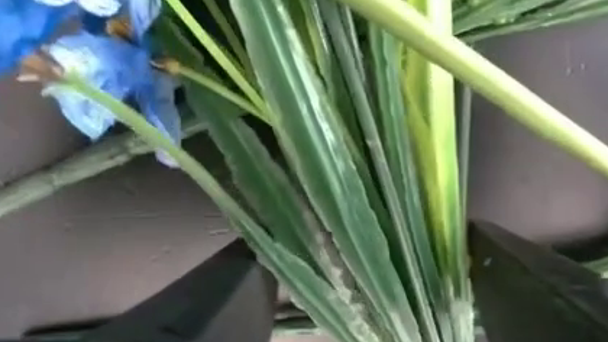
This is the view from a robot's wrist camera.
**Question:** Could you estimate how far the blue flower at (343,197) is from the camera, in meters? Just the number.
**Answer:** 0.088

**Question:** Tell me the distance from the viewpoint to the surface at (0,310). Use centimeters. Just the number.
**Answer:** 11.1

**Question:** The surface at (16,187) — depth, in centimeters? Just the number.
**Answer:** 10.5

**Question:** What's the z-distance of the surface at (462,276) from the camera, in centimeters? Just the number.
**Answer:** 9.8

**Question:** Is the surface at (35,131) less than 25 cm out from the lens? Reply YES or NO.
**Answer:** YES.

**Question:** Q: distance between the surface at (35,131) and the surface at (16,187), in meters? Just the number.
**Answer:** 0.013

